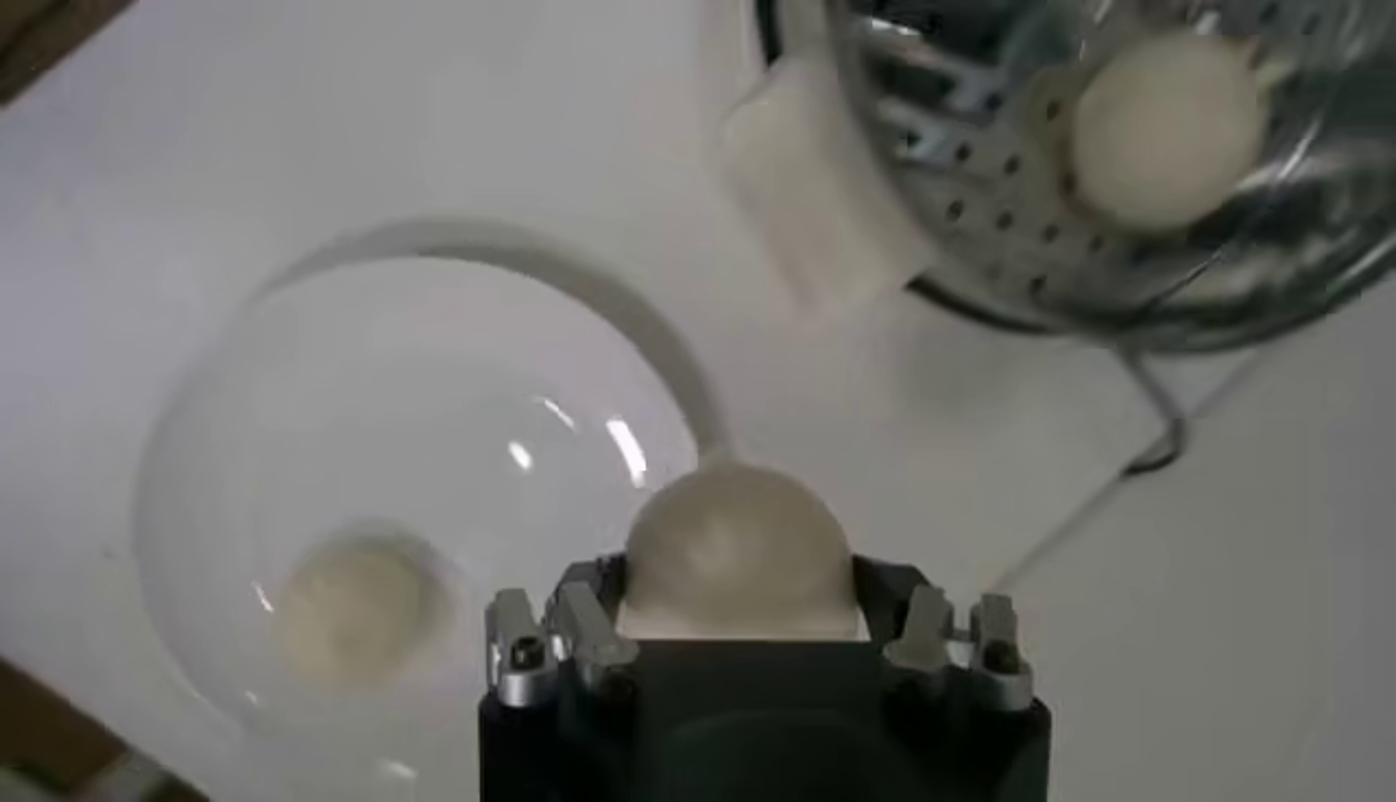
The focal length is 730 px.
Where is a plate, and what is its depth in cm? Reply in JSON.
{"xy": [419, 402], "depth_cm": 40.8}
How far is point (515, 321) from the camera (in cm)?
39.9
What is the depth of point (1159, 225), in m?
0.308
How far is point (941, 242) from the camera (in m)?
0.246
